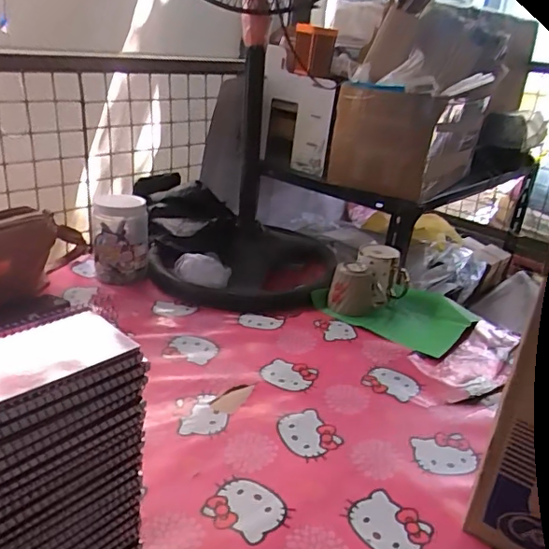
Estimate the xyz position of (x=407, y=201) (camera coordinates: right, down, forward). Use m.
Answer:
(0.278, -0.153, 1.091)

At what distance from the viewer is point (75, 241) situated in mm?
1002

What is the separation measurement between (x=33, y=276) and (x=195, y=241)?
11.55 inches

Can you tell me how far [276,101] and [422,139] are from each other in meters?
0.38

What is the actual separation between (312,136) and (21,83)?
1.997 ft

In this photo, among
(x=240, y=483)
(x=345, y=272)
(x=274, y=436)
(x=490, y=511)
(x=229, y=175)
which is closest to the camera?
(x=490, y=511)

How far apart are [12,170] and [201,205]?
0.36m

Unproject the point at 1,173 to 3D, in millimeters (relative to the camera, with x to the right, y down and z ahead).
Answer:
(-504, -187, 966)

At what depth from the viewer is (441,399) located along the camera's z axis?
74.9cm

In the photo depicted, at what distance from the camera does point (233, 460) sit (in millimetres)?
612

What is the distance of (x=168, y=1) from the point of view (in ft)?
7.70

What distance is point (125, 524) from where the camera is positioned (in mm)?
474

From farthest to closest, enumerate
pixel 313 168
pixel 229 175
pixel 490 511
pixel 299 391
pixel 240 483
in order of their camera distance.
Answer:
pixel 229 175 → pixel 313 168 → pixel 299 391 → pixel 240 483 → pixel 490 511

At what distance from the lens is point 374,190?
1.10 metres

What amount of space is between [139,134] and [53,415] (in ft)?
2.96

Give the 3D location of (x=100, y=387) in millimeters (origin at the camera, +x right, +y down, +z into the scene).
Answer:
(-133, 87, 399)

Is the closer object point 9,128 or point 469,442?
point 469,442

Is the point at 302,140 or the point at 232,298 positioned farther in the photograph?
the point at 302,140

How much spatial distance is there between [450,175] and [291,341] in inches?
22.89

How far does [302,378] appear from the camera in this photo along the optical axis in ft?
2.52

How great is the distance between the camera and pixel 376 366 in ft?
2.64

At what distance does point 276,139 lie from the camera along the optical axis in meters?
1.30

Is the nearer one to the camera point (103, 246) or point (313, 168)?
point (103, 246)
